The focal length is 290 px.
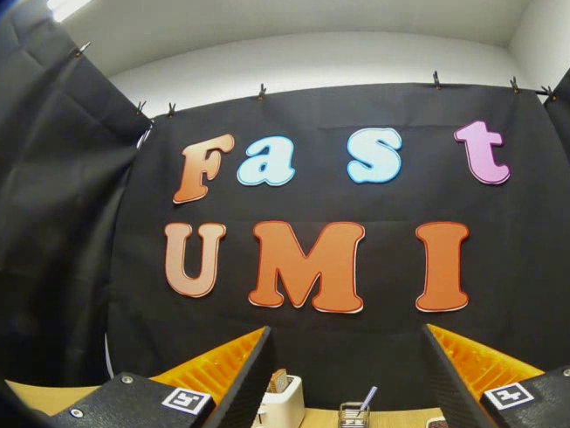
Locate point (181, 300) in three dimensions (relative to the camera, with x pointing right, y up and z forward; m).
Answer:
(-0.384, -0.346, 0.936)

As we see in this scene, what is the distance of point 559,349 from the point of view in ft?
1.386

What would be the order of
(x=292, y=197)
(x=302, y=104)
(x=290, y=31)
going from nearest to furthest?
(x=292, y=197)
(x=302, y=104)
(x=290, y=31)

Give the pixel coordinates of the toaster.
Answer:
(278, 407)

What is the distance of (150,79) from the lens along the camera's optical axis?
2768 millimetres

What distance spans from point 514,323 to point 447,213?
0.420 m

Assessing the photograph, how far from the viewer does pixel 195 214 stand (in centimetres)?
105.4

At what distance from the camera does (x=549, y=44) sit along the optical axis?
1017mm

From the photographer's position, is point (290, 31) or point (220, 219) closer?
point (220, 219)

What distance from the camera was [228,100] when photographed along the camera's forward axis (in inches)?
54.33

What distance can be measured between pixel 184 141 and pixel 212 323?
95.1cm

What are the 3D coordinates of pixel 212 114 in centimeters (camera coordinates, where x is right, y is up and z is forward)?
(-39.0, 56.7, 135.4)

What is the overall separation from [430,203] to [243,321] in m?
0.689

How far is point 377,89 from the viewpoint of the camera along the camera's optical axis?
1059mm

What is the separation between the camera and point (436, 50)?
71.91 inches

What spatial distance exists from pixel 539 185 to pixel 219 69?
2.721 m

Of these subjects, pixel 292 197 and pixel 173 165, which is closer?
pixel 292 197

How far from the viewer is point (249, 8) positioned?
6.603ft
